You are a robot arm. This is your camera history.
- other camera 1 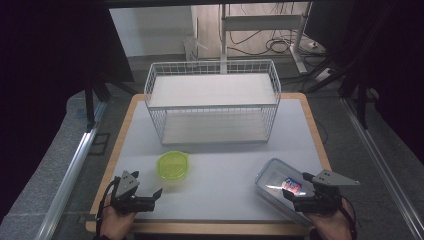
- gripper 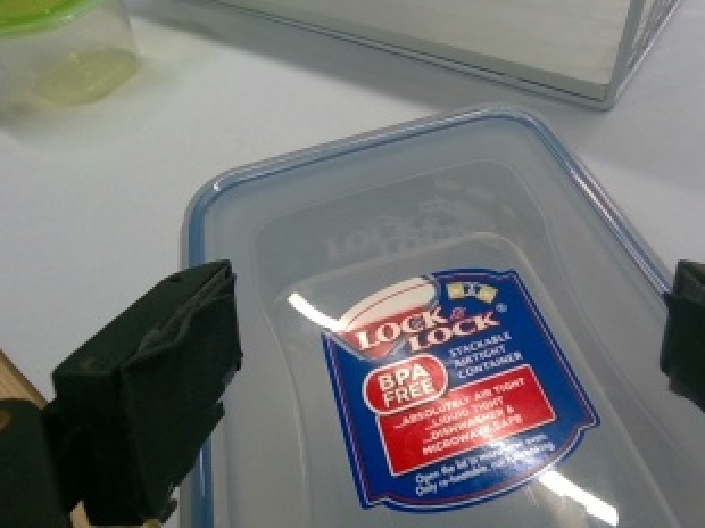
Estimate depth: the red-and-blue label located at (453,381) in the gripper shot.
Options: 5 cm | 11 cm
11 cm
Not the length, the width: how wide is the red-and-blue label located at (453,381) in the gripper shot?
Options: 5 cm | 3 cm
5 cm
